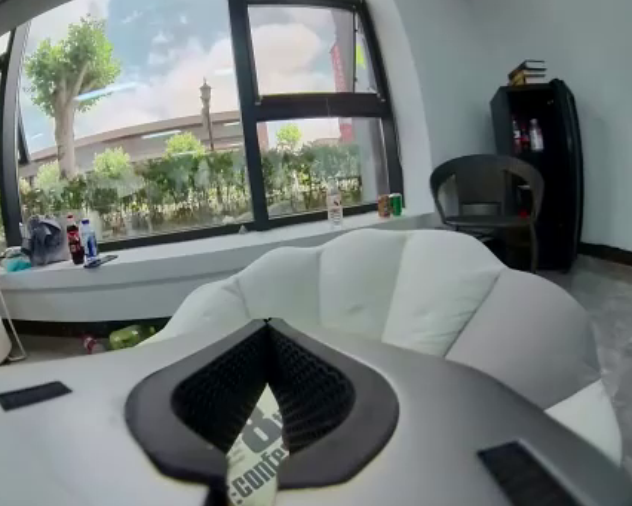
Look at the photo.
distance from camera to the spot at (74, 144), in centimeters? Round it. 74 cm
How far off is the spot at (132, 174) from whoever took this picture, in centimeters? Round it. 93 cm
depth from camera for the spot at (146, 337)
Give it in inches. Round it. 32 in
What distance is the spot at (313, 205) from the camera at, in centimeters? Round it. 136 cm
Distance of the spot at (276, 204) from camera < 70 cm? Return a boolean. false
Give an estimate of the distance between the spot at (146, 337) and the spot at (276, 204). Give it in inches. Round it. 38 in
